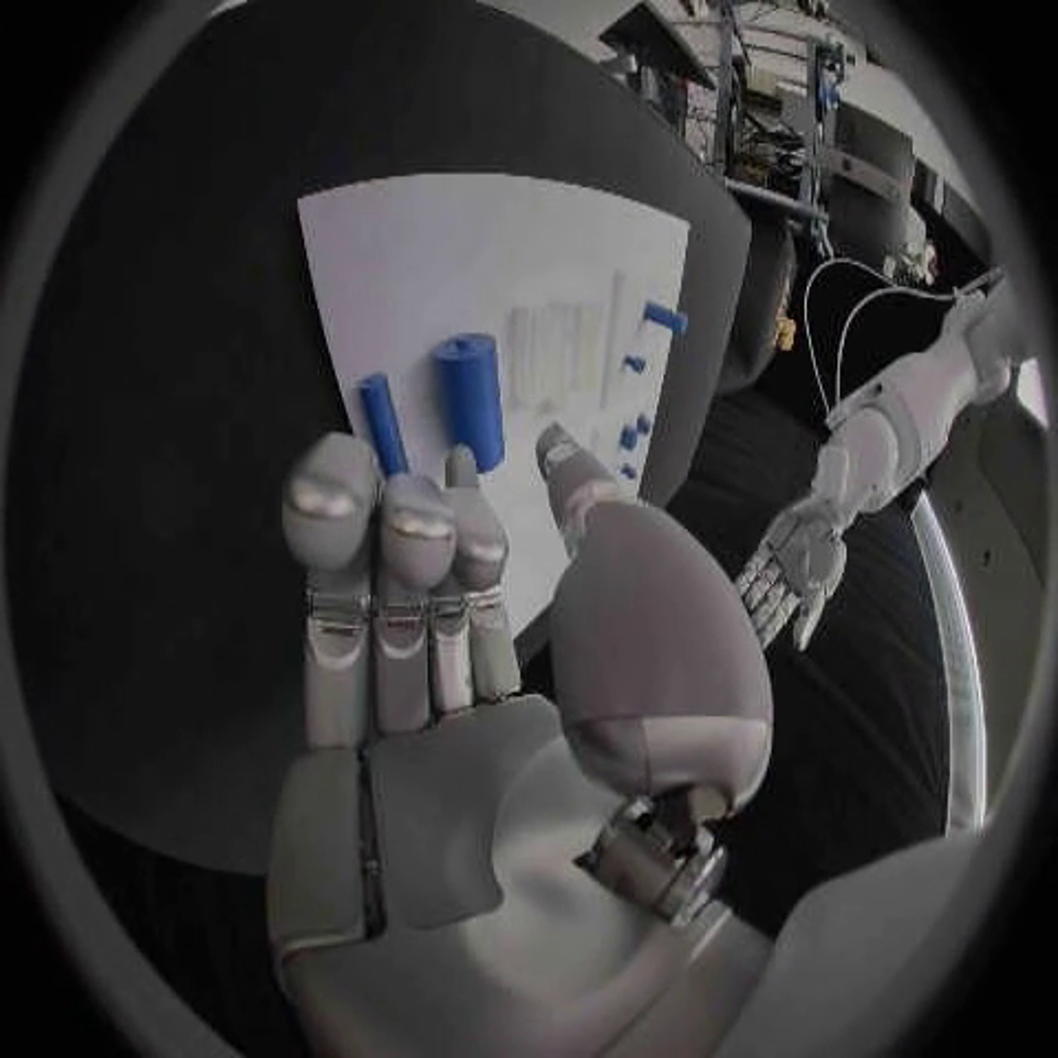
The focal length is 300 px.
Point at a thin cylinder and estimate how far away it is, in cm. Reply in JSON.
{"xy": [382, 422], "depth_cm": 12.8}
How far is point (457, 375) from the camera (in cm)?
13.3
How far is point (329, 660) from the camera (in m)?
0.071
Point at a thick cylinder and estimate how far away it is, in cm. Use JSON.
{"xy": [466, 397], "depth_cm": 14.1}
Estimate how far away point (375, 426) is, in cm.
12.8
